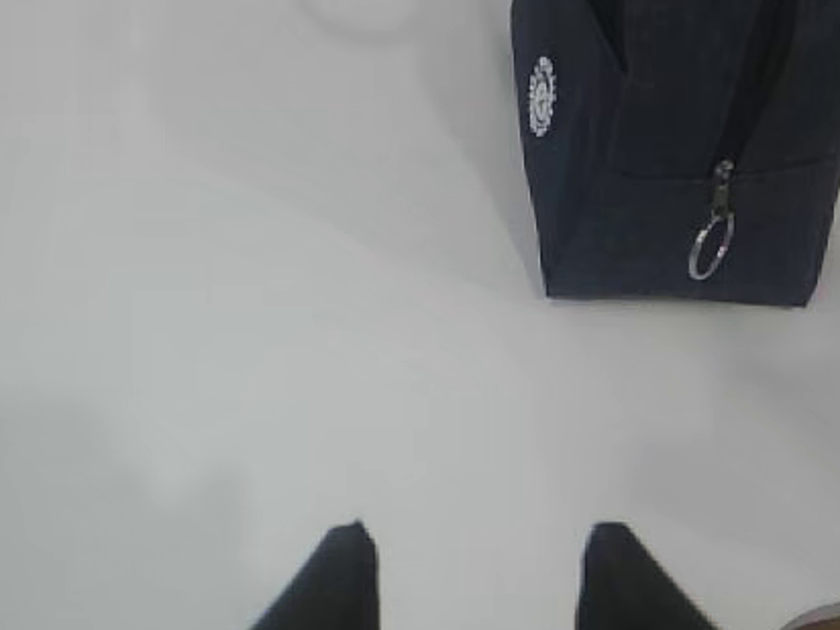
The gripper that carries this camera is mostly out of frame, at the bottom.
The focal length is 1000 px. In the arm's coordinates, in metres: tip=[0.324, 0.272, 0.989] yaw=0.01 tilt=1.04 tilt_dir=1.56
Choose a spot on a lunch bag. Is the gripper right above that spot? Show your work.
Lunch bag: pixel (702, 82)
Spot straight below the gripper: below the image
Gap right in the image ≈ 0.091 m
Gap up in the image ≈ 0.261 m
Image right, in the arm's axes = (cos(yaw), sin(yaw)) = (cos(0.01), sin(0.01)) = (1.000, 0.010)
Image up, in the arm's axes = (-sin(yaw), cos(yaw)) = (-0.010, 1.000)
Move = gap right × image right + gap up × image up = 0.091 × (1.000, 0.010) + 0.261 × (-0.010, 1.000) = (0.088, 0.262) m
New position = tip + move = (0.324, 0.272) + (0.088, 0.262) = (0.412, 0.534) m
Length of the move = √(0.088² + 0.262²) = 0.276 m
Lined up (within 0.02 m)? 0.276 ≥ 0.02, so no
